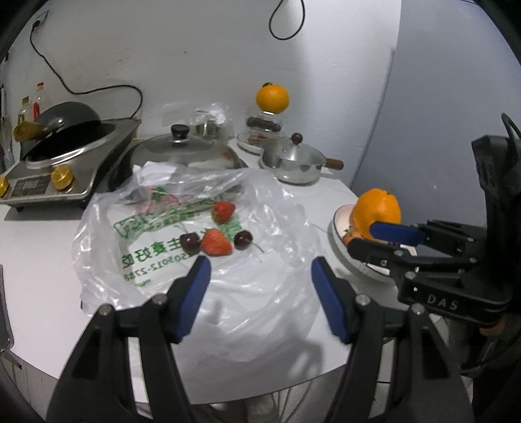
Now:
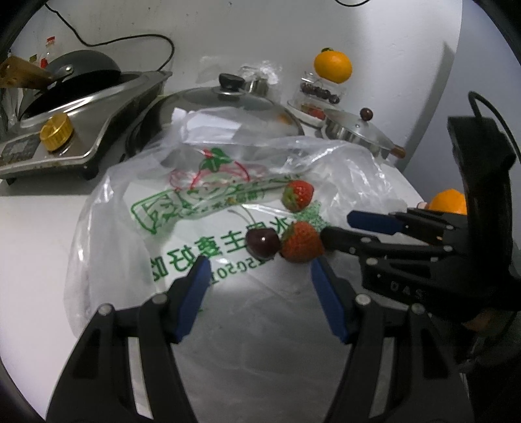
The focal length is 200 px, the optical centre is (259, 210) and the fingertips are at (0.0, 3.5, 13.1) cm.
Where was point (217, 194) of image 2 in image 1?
[163, 214]
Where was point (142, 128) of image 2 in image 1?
[119, 171]
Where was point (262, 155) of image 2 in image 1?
[188, 187]
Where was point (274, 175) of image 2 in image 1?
[198, 200]
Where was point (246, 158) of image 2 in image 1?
[178, 191]
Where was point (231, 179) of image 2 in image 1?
[170, 205]
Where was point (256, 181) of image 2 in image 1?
[187, 204]
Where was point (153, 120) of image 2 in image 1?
[127, 165]
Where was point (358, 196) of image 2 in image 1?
[266, 210]
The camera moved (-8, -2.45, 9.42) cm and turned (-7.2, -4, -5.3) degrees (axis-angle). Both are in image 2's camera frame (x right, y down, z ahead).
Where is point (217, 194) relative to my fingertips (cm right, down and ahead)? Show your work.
Match in image 1: (163, 214)
Lens distortion: too large to triangulate
Estimated depth: about 18.2 cm
Right of the camera = (x - centre x) * depth / focal length = (217 - 259) * 18.2 / 200 = -3.8 cm
Down from the camera = (y - centre y) * depth / focal length = (194 - 210) * 18.2 / 200 = -1.5 cm
Offset = (right, down, depth) - fingertips = (-3.8, -1.5, 18.2) - (0.0, 3.5, 13.1) = (-3.8, -5.0, 5.1) cm
If I closed now, would that point be between the fingertips? no
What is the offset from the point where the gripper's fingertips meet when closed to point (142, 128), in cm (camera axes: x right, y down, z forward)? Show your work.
Match in image 1: (119, 171)
Lens distortion: too large to triangulate
Estimated depth: about 23.9 cm
Right of the camera: about -17.1 cm
Down from the camera: about -12.1 cm
Offset = (right, down, depth) - fingertips = (-17.1, -12.1, 23.9) - (0.0, 3.5, 13.1) = (-17.1, -15.6, 10.8) cm
If I closed now, would that point be between the fingertips? no
